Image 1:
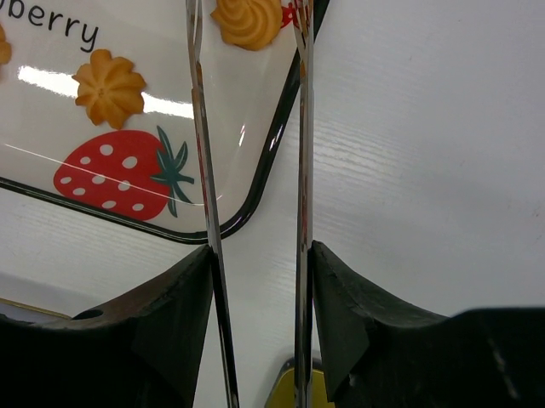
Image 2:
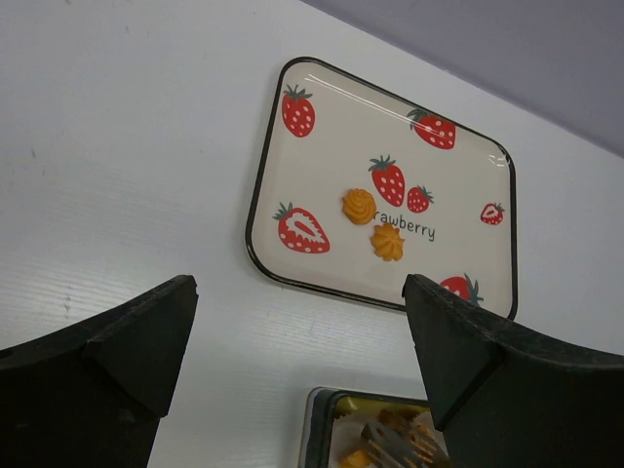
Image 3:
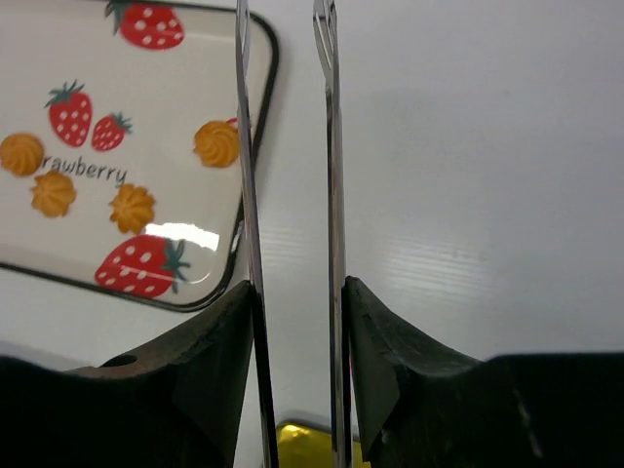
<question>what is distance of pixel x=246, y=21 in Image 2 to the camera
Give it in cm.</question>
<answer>43.0</answer>
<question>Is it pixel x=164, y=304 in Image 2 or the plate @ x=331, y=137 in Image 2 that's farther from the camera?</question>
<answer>plate @ x=331, y=137 in Image 2</answer>
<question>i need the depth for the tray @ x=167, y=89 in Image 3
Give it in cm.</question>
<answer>34.9</answer>
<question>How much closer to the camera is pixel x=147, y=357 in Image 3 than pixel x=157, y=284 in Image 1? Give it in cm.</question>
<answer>2.1</answer>
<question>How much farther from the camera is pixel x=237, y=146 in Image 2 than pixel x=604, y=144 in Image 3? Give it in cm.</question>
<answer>10.0</answer>
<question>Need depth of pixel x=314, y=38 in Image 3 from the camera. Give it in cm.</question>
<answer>33.4</answer>
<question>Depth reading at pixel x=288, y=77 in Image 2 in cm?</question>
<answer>42.6</answer>
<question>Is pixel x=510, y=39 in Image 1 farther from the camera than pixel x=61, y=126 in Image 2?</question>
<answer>Nope</answer>
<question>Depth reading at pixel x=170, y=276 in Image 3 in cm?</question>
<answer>33.5</answer>
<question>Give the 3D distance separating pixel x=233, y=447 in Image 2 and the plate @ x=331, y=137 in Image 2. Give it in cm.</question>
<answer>32.8</answer>
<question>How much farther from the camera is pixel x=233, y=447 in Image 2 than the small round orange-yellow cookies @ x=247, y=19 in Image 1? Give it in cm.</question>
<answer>12.4</answer>
